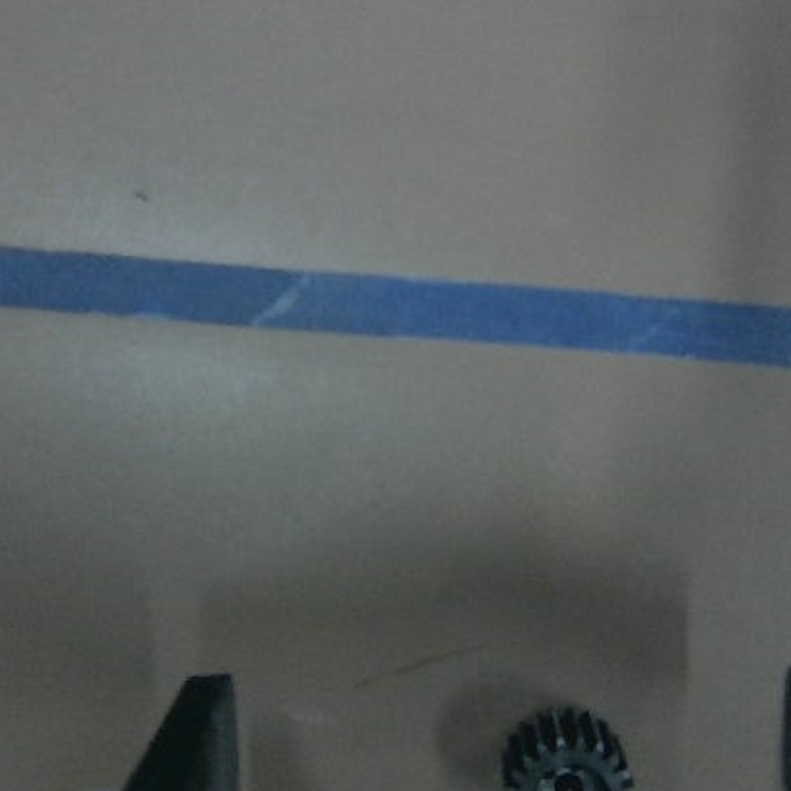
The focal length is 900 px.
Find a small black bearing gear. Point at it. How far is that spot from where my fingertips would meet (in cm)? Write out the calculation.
Where the fingertips would meet: at (503, 690), depth ≈ 16.0 cm
Small black bearing gear: at (569, 780), depth ≈ 15.3 cm
Forward = object depth − fingertip depth = 15.3 − 16.0 = -0.7 cm
Right of the fingertips ≈ 1.1 cm
Down from the fingertips ≈ 1.3 cm
Total distance = √(forward² + right² + down²) = √((-0.7)² + 1.1² + 1.3²) = 1.8 cm
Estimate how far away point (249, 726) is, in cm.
15.9
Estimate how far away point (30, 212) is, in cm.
14.9
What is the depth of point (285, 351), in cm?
15.1
